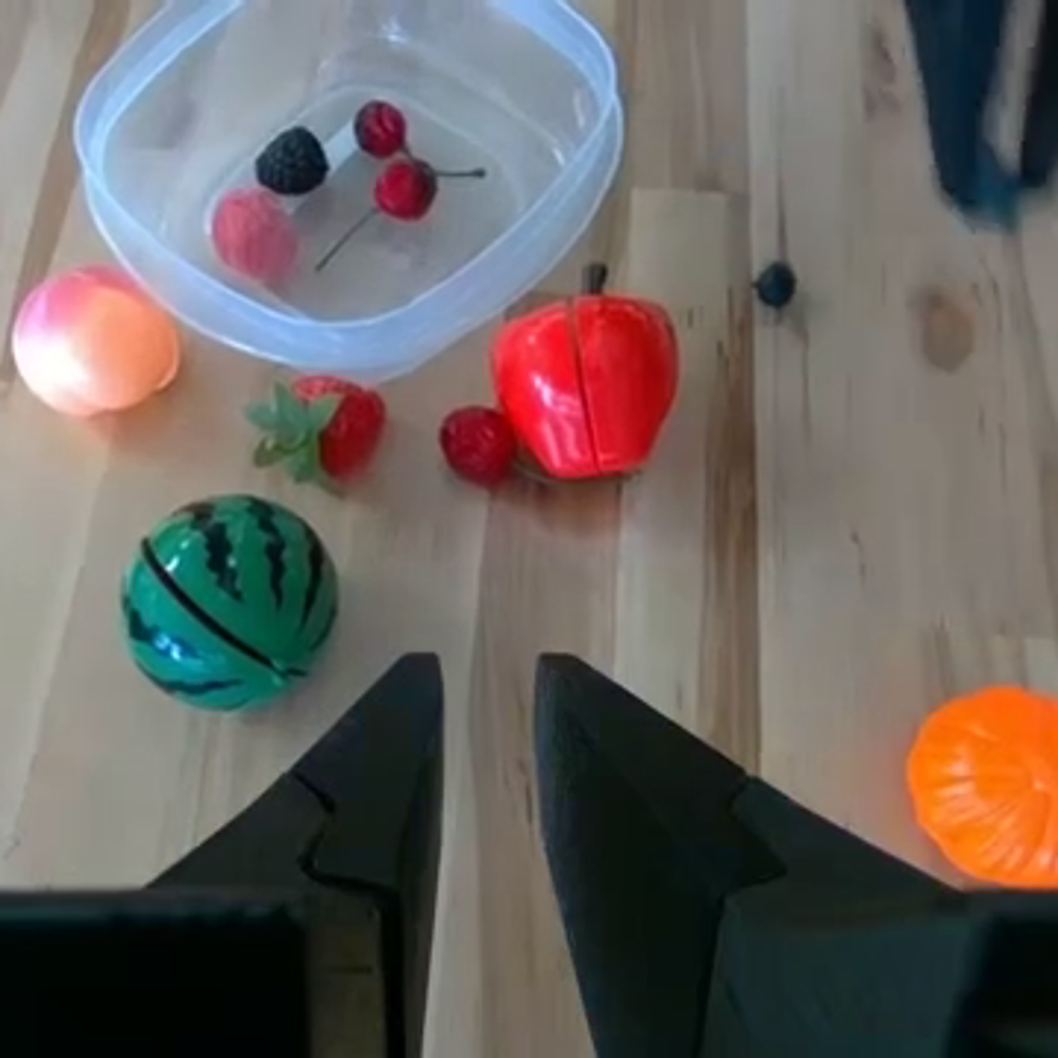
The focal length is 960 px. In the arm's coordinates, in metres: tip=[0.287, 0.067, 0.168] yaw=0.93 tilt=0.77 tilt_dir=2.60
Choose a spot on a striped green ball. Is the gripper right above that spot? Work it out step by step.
Striped green ball: at (230, 601)
Going straight down, the gripper lands at: (517, 857)
Error right in the picture ≈ -0.073 m
Error up in the picture ≈ 0.059 m
Picture right, in the arm's axes = (cos(yaw), sin(yaw)) = (cos(0.93), sin(0.93)) = (0.598, 0.802)
Picture up, in the arm's axes = (-sin(yaw), cos(yaw)) = (-0.802, 0.598)
Move = error right × picture right + error up × picture up = -0.073 × (0.598, 0.802) + 0.059 × (-0.802, 0.598) = (-0.091, -0.023) m
Goal = tip + move = (0.287, 0.067) + (-0.091, -0.023) = (0.196, 0.044) m
Length of the move = √((-0.091)² + (-0.023)²) = 0.094 m
Lined up (within 0.02 m)? 0.094 ≥ 0.02, so no
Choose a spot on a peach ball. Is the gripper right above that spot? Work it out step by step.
Peach ball: at (98, 342)
Going straight down, the gripper lands at: (517, 857)
Error right in the picture ≈ -0.129 m
Error up in the picture ≈ 0.157 m
Picture right, in the arm's axes = (cos(yaw), sin(yaw)) = (cos(0.93), sin(0.93)) = (0.598, 0.802)
Picture up, in the arm's axes = (-sin(yaw), cos(yaw)) = (-0.802, 0.598)
Move = error right × picture right + error up × picture up = -0.129 × (0.598, 0.802) + 0.157 × (-0.802, 0.598) = (-0.203, -0.010) m
Goal = tip + move = (0.287, 0.067) + (-0.203, -0.010) = (0.084, 0.057) m
Length of the move = √((-0.203)² + (-0.010)²) = 0.203 m
Lined up (within 0.02 m)? 0.203 ≥ 0.02, so no
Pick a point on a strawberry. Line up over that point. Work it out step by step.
Strawberry: at (324, 433)
Going straight down, the gripper lands at: (517, 857)
Error right in the picture ≈ -0.056 m
Error up in the picture ≈ 0.127 m
Picture right, in the arm's axes = (cos(yaw), sin(yaw)) = (cos(0.93), sin(0.93)) = (0.598, 0.802)
Picture up, in the arm's axes = (-sin(yaw), cos(yaw)) = (-0.802, 0.598)
Move = error right × picture right + error up × picture up = -0.056 × (0.598, 0.802) + 0.127 × (-0.802, 0.598) = (-0.135, 0.031) m
Goal = tip + move = (0.287, 0.067) + (-0.135, 0.031) = (0.152, 0.098) m
Length of the move = √((-0.135)² + 0.031²) = 0.139 m
Lined up before moving (within 0.02 m)? 0.139 ≥ 0.02, so no
